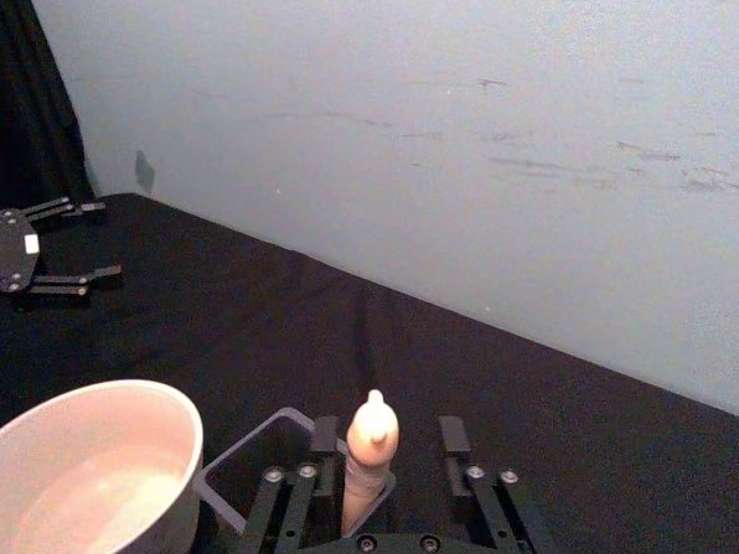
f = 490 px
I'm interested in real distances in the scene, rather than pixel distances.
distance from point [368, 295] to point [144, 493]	28.2 cm
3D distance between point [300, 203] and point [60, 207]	25.5 cm
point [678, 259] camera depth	34.7 cm
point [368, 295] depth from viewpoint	52.0 cm
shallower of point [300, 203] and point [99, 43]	Point [300, 203]
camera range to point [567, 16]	32.6 cm
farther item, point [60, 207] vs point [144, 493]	Point [60, 207]
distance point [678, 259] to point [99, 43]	79.8 cm
